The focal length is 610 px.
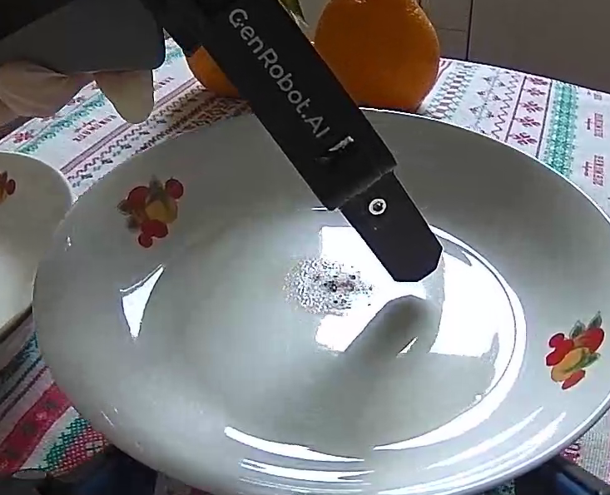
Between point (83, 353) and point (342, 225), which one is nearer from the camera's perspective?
point (83, 353)

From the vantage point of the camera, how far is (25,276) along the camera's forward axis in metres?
0.26

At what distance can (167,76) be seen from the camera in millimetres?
464

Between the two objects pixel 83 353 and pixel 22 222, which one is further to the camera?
pixel 22 222

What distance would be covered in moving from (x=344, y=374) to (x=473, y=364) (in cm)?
3.6

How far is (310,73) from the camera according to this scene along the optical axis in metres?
0.13

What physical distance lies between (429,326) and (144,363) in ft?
0.26

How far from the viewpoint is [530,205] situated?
0.19m

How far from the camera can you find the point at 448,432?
14.6 centimetres

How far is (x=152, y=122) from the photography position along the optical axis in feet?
1.30

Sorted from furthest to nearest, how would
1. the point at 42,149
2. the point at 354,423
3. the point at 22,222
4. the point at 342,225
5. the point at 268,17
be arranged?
the point at 42,149, the point at 22,222, the point at 342,225, the point at 354,423, the point at 268,17

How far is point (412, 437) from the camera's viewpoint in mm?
147

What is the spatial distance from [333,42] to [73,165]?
0.17 meters

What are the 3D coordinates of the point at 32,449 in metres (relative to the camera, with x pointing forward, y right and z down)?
(0.191, -0.095, 0.068)

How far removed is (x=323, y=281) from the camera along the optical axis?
19.0cm

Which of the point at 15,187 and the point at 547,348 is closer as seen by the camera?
the point at 547,348

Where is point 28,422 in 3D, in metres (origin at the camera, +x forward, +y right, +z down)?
(0.200, -0.100, 0.060)

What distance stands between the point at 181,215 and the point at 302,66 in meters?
0.09

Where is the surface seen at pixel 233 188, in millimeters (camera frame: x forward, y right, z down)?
(214, -25, -21)

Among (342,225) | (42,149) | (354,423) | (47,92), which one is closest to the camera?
(354,423)

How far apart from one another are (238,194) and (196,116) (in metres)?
0.21

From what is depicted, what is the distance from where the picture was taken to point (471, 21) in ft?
3.17

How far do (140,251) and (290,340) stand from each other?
57mm
